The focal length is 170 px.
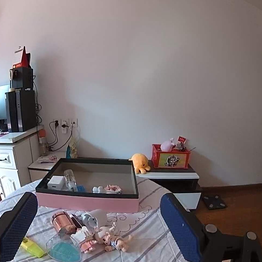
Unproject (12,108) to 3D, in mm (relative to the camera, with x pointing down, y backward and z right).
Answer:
(-223, -1132, -975)

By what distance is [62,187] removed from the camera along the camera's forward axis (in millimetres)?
425

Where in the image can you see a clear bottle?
(70, 178)

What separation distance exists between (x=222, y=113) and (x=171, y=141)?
70.7 centimetres

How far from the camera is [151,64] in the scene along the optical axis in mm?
1495

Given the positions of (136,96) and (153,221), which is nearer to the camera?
(153,221)

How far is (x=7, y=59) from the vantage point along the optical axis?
53.60 inches

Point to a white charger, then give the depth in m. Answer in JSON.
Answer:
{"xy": [55, 181], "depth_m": 0.417}

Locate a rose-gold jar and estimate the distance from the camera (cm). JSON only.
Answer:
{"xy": [61, 223], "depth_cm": 28.4}

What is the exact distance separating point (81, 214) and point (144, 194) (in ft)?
0.658

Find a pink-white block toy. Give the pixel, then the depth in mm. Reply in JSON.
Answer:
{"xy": [84, 239], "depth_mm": 261}

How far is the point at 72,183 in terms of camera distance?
0.423 metres

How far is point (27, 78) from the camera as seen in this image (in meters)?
1.248

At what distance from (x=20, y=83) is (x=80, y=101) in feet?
1.919

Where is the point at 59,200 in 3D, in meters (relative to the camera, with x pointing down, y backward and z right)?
(0.183, -0.379, -0.185)

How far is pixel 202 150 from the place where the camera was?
5.475 ft

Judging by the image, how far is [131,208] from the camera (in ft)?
1.301

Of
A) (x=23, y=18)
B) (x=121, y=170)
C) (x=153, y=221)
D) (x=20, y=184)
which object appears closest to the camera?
(x=153, y=221)

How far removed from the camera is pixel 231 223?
1.210m

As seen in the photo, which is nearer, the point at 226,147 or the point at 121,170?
the point at 121,170

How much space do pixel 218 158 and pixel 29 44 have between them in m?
2.391

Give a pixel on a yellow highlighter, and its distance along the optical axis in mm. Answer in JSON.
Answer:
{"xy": [33, 247], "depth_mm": 221}

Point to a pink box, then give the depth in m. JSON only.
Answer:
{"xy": [87, 202], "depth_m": 0.385}
